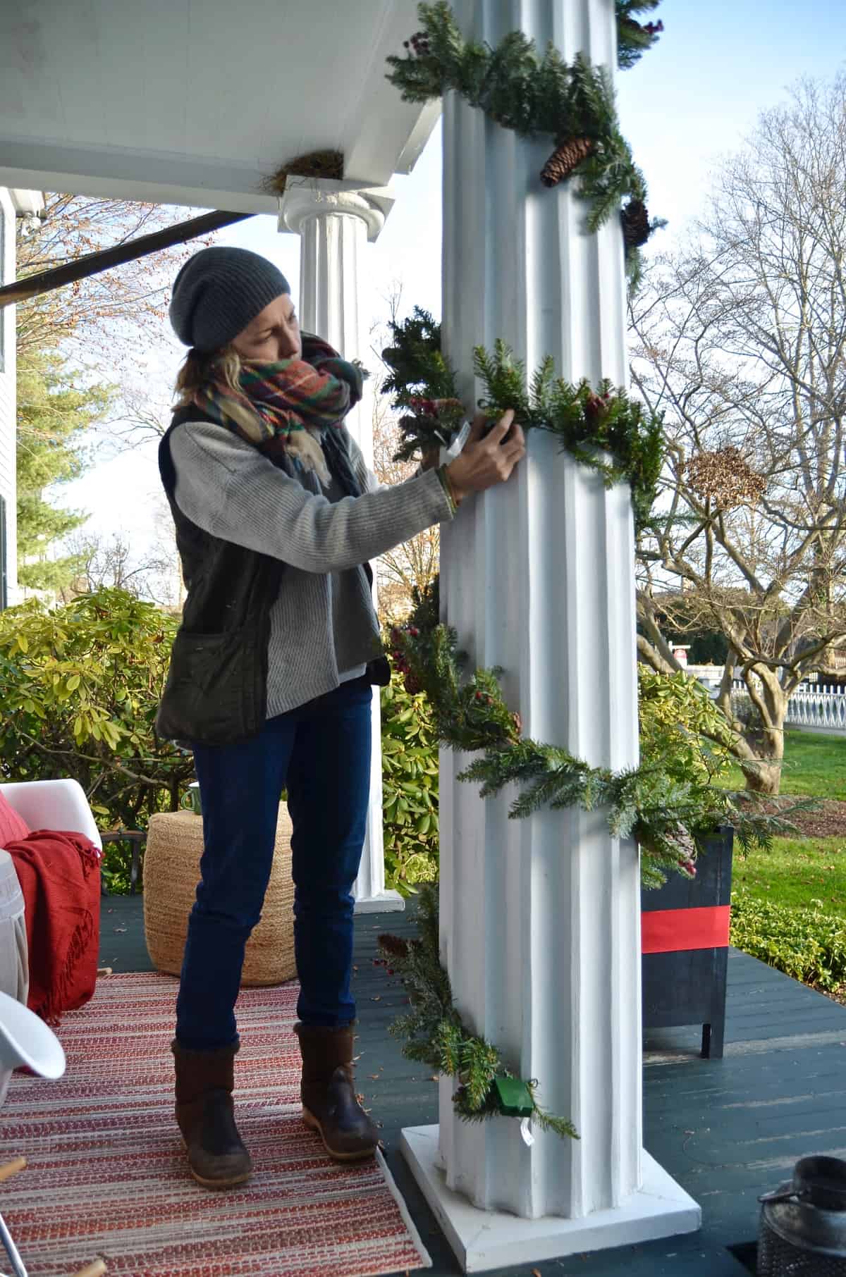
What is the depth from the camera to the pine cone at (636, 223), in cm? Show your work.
Opposite edges: (632, 200), (639, 248)
Actual span across the view ≈ 7.6 cm
Apparent span = sqrt((639 - 632)^2 + (248 - 200)^2) = 49 px
Focal length ≈ 990 px
Distance = focal length * actual span / apparent span = 990 * 7.6 / 49 = 153.6 cm
